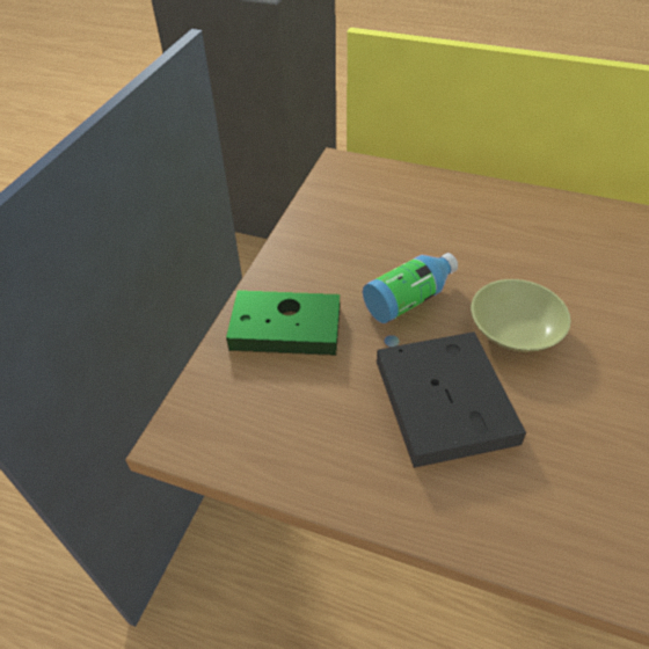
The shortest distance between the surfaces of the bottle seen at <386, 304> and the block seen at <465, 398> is 0.051 metres.
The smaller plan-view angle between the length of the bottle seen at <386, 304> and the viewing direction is 56 deg.
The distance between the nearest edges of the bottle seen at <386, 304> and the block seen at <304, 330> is 0.032 metres.
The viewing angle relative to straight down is 42 deg.
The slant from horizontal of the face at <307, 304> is 1 deg.
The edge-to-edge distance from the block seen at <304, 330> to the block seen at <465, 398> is 0.056 metres.
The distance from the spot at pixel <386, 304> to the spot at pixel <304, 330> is 0.120 metres.
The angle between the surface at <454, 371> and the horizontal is 0 deg.
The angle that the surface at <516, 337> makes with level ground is 0 deg.
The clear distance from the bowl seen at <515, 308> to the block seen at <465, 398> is 0.008 metres.
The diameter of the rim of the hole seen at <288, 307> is 0.034 metres.
